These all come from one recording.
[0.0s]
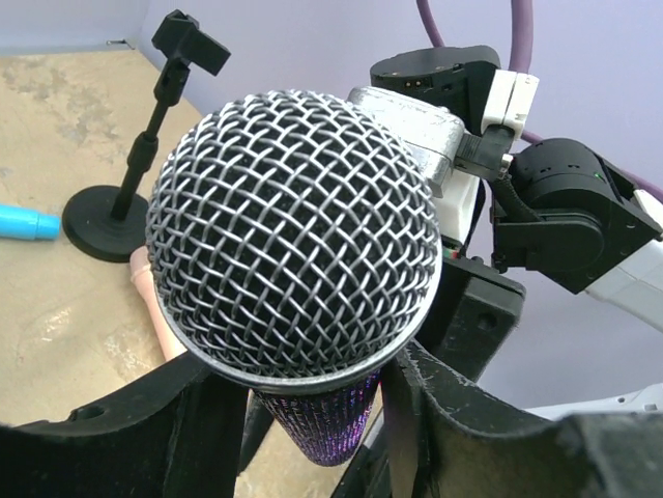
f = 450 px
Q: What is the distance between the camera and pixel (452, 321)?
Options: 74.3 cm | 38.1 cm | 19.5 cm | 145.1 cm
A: 19.5 cm
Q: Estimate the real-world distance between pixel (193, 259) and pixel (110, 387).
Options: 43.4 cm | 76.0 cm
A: 43.4 cm
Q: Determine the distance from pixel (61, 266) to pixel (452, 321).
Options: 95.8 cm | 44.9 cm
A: 44.9 cm
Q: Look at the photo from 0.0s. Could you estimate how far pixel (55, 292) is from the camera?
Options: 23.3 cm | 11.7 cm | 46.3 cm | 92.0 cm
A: 46.3 cm
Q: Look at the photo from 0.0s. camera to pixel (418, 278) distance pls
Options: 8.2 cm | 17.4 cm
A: 8.2 cm
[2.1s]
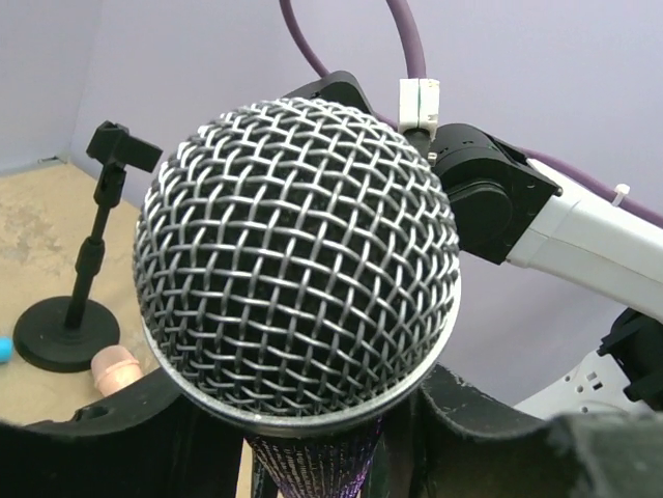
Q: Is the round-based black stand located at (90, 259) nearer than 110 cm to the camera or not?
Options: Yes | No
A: Yes
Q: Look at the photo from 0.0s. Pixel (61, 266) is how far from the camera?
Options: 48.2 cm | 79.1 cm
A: 48.2 cm
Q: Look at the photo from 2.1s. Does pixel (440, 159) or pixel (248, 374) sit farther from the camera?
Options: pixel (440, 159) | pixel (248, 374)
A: pixel (440, 159)
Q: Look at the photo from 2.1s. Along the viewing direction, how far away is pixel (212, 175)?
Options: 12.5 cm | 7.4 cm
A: 7.4 cm
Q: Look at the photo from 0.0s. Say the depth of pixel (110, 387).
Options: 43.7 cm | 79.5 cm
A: 43.7 cm
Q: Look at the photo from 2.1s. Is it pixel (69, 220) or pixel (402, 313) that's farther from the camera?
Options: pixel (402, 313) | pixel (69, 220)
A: pixel (69, 220)
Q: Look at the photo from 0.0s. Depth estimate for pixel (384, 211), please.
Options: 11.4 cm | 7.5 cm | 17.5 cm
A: 7.5 cm
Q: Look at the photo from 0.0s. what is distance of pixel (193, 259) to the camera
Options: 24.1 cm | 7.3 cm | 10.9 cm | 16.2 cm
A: 7.3 cm
